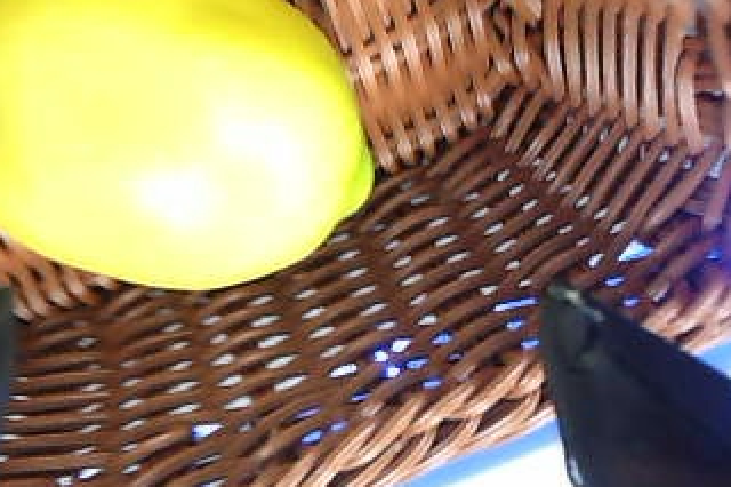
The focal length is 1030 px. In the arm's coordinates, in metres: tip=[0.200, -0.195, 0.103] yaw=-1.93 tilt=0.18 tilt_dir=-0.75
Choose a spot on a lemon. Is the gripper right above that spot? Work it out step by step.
Lemon: pixel (140, 115)
Spot straight below the gripper: (265, 227)
Gap right in the picture ≈ -0.020 m
Gap up in the picture ≈ 0.019 m
Picture right, in the arm's axes = (cos(yaw), sin(yaw)) = (cos(-1.93), sin(-1.93)) = (-0.352, -0.936)
Picture up, in the arm's axes = (-sin(yaw), cos(yaw)) = (0.936, -0.352)
Move = gap right × picture right + gap up × picture up = -0.020 × (-0.352, -0.936) + 0.019 × (0.936, -0.352) = (0.025, 0.012) m
New position = tip + move = (0.200, -0.195) + (0.025, 0.012) = (0.225, -0.183) m
Length of the move = √(0.025² + 0.012²) = 0.028 m
Lined up (within 0.02 m)? 0.028 ≥ 0.02, so no
